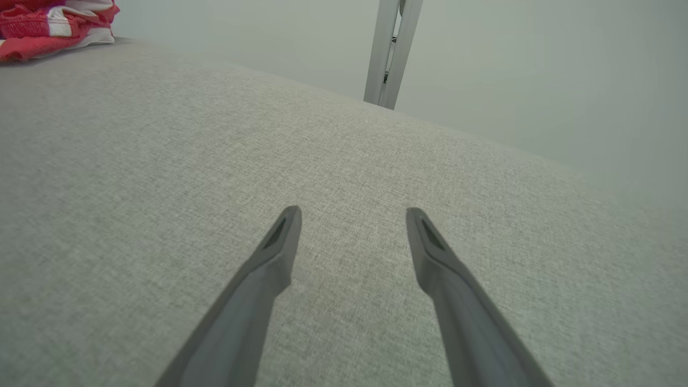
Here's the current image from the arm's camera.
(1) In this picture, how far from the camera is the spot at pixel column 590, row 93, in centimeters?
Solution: ~46.6 cm
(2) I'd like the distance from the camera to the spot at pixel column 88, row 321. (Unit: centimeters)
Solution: ~9.9 cm
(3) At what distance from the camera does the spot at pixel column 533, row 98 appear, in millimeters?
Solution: ~504 mm
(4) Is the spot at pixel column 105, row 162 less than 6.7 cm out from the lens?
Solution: nope
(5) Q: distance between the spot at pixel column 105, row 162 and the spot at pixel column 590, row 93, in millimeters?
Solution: ~692 mm
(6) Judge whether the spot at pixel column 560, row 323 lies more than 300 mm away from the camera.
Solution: nope
